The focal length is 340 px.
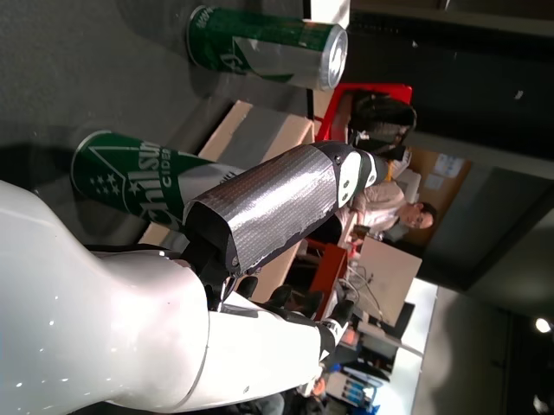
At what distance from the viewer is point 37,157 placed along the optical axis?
0.206 meters

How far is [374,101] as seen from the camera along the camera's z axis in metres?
1.813

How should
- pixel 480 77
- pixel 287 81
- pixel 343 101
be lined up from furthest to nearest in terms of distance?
pixel 480 77 > pixel 343 101 > pixel 287 81

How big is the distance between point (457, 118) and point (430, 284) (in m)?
2.685

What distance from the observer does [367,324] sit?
1.822 meters

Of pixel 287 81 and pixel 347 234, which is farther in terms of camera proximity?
pixel 347 234

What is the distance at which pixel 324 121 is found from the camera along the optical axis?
1897 millimetres

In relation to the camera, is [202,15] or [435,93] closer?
[202,15]

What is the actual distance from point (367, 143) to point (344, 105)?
0.400 metres

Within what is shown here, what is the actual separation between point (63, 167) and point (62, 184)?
0.012 meters

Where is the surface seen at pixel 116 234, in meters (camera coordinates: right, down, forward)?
(-0.137, 0.022, 0.286)

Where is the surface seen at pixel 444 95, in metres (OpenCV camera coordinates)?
(1.434, -0.984, 2.937)

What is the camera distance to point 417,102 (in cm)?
309.6

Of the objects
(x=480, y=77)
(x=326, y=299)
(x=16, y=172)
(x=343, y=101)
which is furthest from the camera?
(x=480, y=77)

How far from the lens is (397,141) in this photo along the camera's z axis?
190.8cm

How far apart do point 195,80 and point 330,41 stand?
0.446 ft

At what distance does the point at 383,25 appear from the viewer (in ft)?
2.740

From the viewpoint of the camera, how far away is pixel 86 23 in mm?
209

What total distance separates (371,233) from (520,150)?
187.7 centimetres

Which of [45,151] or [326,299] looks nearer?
[45,151]

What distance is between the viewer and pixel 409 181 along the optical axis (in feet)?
13.083

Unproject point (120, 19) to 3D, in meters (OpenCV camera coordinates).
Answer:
(-0.108, -0.129, 0.230)

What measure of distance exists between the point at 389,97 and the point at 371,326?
1.227 m
